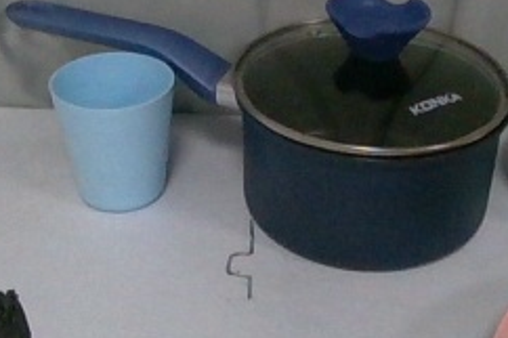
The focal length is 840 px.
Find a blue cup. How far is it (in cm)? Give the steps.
Pixel: (103, 131)
Endpoints: (111, 53), (111, 210)
Apparent size = 210 - 53 = 157 px
Actual size: about 10.2 cm
Depth = focal length * actual size / apparent size = 840 * 10.2 / 157 = 54.6 cm
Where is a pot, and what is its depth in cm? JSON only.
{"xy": [404, 175], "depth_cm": 45.5}
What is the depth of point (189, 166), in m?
0.590
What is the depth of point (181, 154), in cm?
60.2
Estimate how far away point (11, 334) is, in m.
0.097
